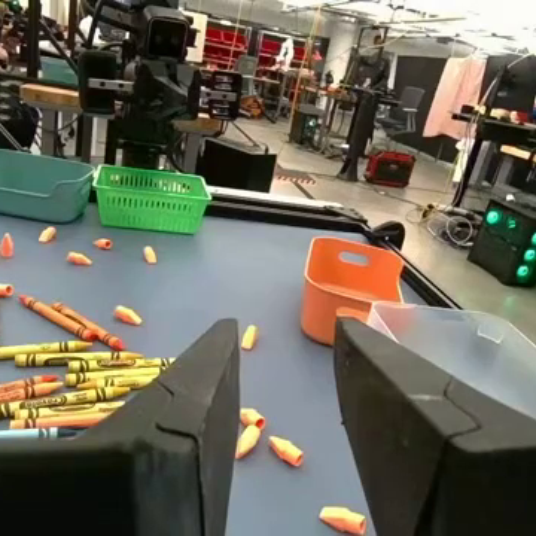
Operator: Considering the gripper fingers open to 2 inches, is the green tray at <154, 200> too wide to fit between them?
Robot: yes
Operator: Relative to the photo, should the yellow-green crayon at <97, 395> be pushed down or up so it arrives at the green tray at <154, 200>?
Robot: up
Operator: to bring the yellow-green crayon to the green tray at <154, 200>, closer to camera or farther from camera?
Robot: farther
